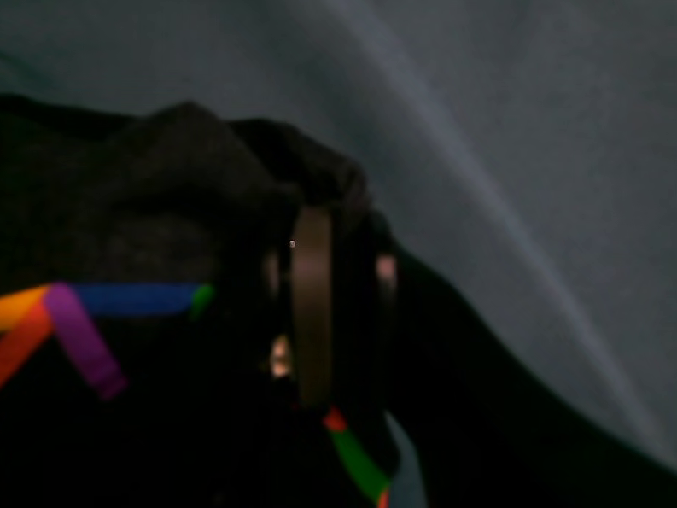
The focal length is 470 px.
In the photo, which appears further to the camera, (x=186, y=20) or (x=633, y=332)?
(x=186, y=20)

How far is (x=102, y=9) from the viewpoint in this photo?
0.529 feet

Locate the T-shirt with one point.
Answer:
(118, 199)

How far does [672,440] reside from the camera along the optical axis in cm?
10.5

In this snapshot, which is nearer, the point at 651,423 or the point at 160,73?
the point at 651,423

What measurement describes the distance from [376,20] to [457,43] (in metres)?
0.02

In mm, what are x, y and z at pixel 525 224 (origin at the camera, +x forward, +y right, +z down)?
(117, 47, -7)

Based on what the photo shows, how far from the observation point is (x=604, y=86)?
0.11 m

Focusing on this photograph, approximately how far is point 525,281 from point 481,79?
2.08 inches

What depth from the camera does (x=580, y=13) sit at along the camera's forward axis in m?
0.12

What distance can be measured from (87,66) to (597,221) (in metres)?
0.17

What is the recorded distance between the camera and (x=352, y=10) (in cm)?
13.2

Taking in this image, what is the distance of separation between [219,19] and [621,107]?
0.12 m

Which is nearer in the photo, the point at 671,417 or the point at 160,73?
the point at 671,417

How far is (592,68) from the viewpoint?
11.3 centimetres

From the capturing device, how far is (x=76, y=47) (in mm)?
165

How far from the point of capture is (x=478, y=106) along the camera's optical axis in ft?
0.40

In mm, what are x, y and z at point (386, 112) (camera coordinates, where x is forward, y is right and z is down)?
(129, 13, -39)
